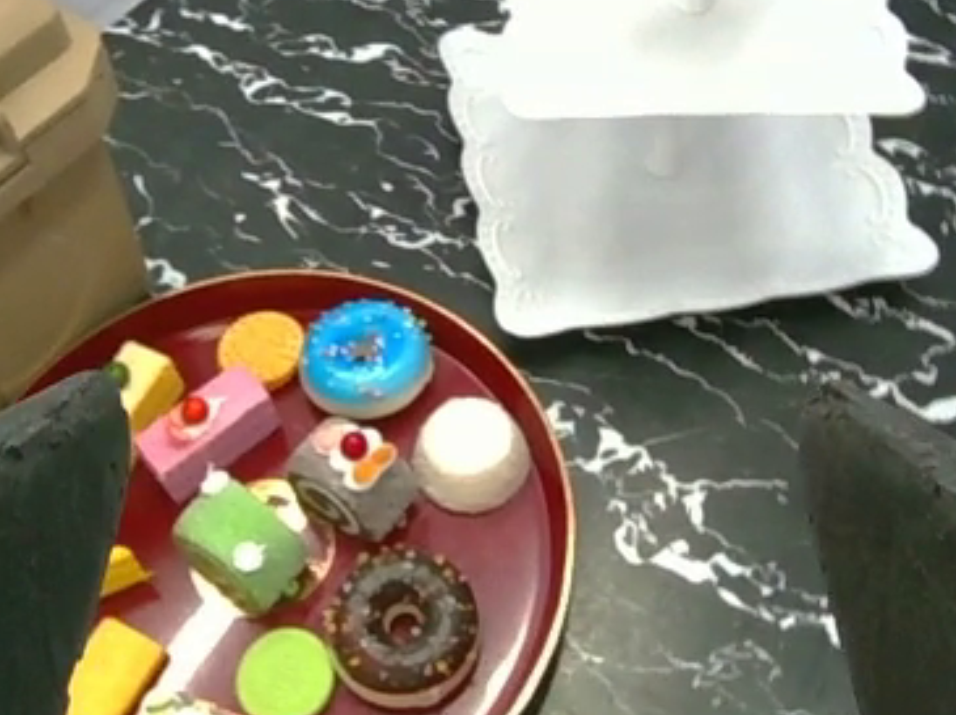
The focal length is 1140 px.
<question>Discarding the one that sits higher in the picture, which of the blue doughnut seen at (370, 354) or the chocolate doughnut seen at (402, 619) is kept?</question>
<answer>The chocolate doughnut.</answer>
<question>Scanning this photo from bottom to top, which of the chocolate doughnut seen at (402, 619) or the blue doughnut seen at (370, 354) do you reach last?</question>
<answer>The blue doughnut.</answer>
